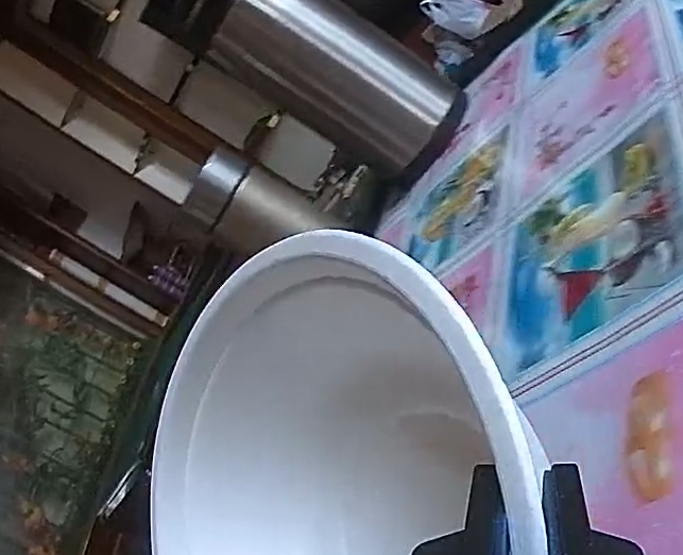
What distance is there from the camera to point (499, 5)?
7.033 ft

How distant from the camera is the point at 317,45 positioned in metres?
0.597

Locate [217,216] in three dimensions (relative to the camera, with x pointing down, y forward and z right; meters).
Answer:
(-0.046, 0.489, -0.095)

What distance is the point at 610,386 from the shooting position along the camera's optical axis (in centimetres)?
24.3

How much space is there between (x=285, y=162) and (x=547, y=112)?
276.2cm

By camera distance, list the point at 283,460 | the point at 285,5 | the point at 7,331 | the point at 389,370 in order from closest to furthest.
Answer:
the point at 389,370 → the point at 283,460 → the point at 285,5 → the point at 7,331

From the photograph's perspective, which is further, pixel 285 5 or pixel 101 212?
pixel 101 212

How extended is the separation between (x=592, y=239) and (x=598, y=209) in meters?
0.020

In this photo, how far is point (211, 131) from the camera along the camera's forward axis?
3.106 m

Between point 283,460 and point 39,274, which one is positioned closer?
point 283,460

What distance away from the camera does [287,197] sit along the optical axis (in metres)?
0.500

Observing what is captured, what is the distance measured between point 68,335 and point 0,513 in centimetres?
100.7

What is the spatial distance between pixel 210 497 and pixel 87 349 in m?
3.400

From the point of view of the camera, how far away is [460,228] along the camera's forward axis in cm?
47.6

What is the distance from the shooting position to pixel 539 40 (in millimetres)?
558

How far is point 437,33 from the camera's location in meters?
2.380

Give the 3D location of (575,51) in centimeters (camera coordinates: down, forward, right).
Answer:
(-17.9, 46.6, 17.4)

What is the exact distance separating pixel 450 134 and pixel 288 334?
47.6cm

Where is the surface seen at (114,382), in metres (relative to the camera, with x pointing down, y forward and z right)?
(0.521, 3.297, -1.226)

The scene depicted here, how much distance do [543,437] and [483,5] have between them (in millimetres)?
2264

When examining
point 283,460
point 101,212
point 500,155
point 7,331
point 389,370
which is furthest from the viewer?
point 101,212

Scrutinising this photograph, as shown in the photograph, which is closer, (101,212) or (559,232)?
(559,232)

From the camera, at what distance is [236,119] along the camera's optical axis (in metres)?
3.032
